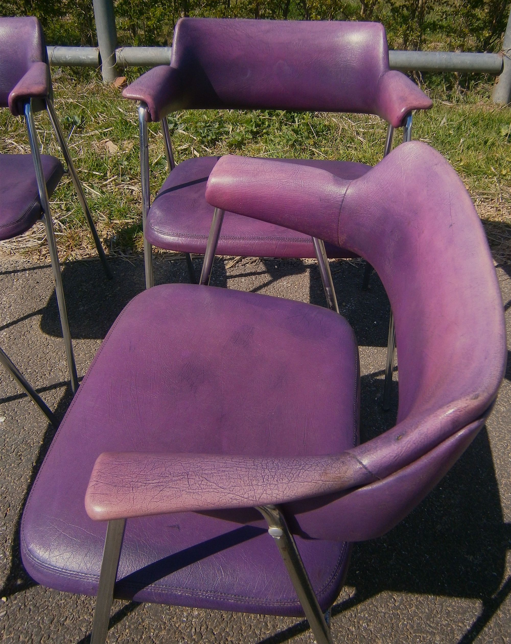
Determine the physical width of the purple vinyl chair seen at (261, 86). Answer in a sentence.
Measured across, the purple vinyl chair seen at (261, 86) comes to 0.64 metres.
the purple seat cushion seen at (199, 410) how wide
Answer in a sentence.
The physical width of the purple seat cushion seen at (199, 410) comes out to 0.46 metres.
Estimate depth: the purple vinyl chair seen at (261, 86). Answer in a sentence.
Measured from the camera, the purple vinyl chair seen at (261, 86) is 1.55 metres away.
